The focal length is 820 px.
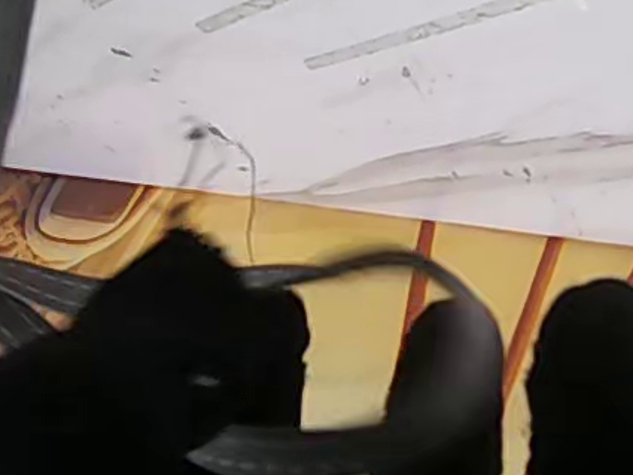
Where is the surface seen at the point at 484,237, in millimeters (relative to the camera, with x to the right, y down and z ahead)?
(122, 2, 597)

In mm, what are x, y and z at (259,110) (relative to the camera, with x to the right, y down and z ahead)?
(-35, -75, 514)

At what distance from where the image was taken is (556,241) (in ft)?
1.897

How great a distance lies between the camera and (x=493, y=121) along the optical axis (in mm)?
441

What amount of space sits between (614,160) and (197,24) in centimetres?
22.8

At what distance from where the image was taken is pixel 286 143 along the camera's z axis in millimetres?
557

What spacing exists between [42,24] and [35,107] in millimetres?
161

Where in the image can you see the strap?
[344, 438]

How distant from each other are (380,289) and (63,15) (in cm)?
28.1

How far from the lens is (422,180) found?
0.547 m

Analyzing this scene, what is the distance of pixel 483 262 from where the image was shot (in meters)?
0.593

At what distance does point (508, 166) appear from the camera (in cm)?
48.8

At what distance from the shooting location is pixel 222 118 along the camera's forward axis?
542 mm

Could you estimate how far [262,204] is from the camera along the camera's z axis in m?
0.683
